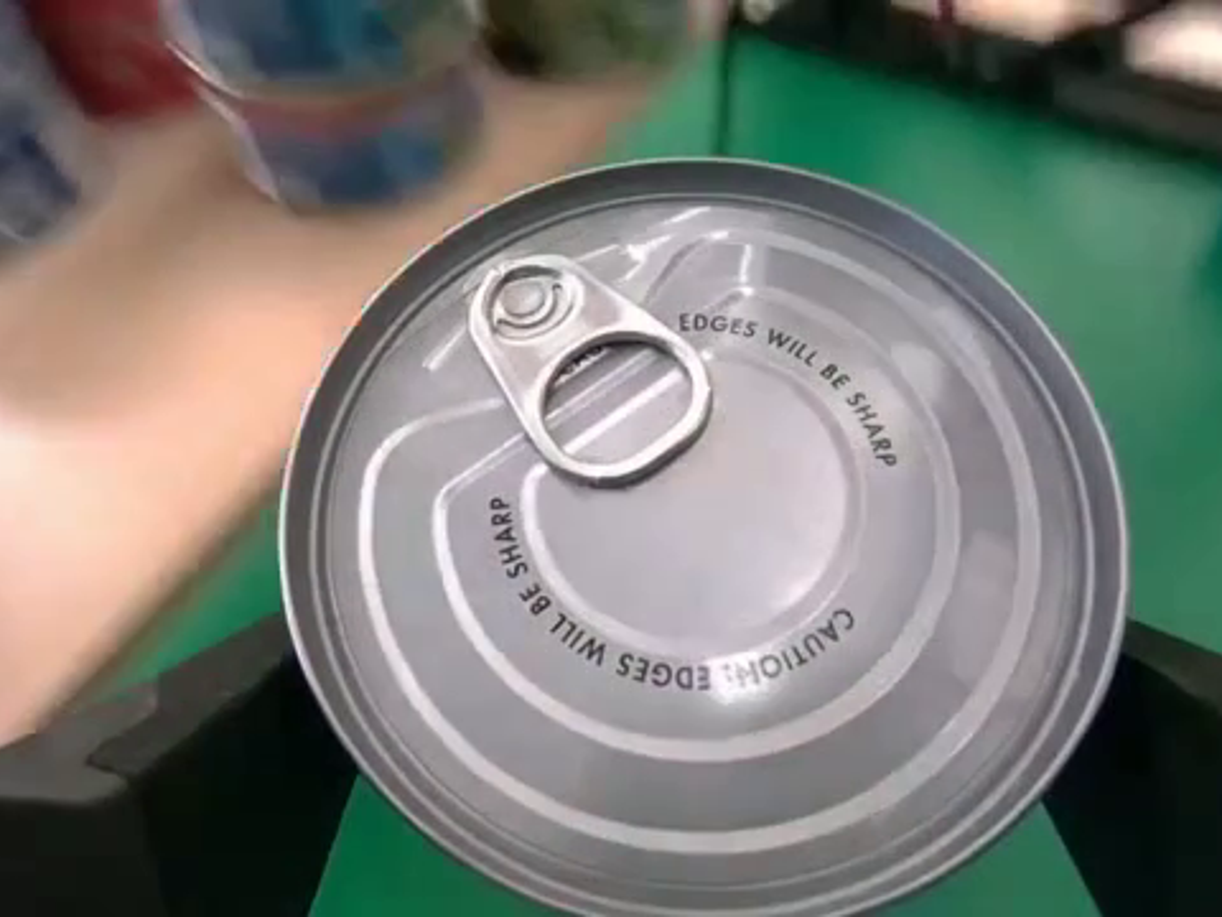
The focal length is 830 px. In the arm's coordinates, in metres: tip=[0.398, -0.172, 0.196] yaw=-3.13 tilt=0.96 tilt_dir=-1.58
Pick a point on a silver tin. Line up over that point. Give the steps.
Silver tin: at (706, 538)
Spot straight below the gripper: (689, 609)
Gap right in the image ≈ -0.002 m
Gap up in the image ≈ -0.008 m, after correcting for the viewing angle (in raw pixels, the point is above the landing spot)
Image right, in the arm's axes = (cos(yaw), sin(yaw)) = (cos(-3.13), sin(-3.13)) = (-1.000, -0.012)
Image up, in the arm's axes = (-sin(yaw), cos(yaw)) = (0.012, -1.000)
Move = gap right * image right + gap up * image up = -0.002 * (-1.000, -0.012) + (-0.008) * (0.012, -1.000) = (0.002, 0.008) m
New position = tip + move = (0.398, -0.172) + (0.002, 0.008) = (0.400, -0.164) m
Distance to move = sqrt(0.002^2 + 0.008^2) = 0.008 m
Lined up before moving (within 0.02 m)? 0.008 < 0.02, so yes
